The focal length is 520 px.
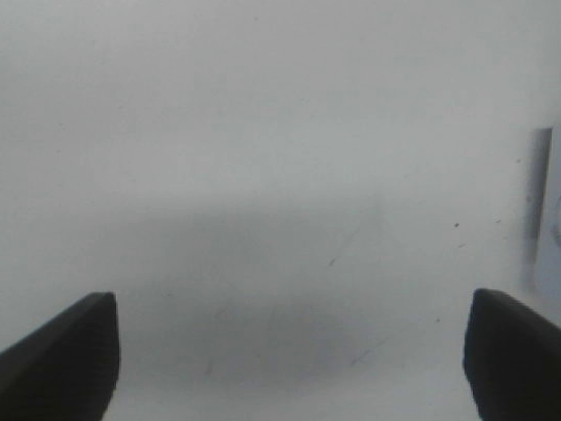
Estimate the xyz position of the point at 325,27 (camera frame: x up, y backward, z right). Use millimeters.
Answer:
(88, -247, 21)

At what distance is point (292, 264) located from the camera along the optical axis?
0.884 feet

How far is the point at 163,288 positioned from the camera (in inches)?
10.03

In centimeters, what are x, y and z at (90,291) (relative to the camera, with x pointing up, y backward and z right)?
(-3.8, -24.6, -8.8)

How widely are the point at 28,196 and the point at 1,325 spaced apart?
0.060 metres

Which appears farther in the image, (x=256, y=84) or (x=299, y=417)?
(x=299, y=417)

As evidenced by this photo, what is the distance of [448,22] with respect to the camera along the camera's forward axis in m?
0.261

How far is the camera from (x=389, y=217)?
10.93 inches

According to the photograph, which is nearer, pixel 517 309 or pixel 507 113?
pixel 517 309

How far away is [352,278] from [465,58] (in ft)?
0.428

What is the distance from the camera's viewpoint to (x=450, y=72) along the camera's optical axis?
0.268m

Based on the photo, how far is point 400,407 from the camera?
1.002ft

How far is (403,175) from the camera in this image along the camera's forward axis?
10.81 inches

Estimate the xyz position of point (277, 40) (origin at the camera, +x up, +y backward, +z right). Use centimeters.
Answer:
(8.0, -24.3, -0.1)

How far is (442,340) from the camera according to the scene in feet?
0.995

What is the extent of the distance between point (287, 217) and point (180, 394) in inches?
4.13

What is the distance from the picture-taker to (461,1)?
26.1cm

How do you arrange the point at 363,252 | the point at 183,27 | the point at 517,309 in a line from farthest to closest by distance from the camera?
the point at 363,252 → the point at 183,27 → the point at 517,309

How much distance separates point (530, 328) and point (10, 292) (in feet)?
0.718

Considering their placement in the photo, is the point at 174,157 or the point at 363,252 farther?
the point at 363,252

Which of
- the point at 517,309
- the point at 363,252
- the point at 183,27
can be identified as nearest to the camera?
the point at 517,309

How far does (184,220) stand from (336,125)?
0.089 metres

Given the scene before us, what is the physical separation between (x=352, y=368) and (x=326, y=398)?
0.022 metres
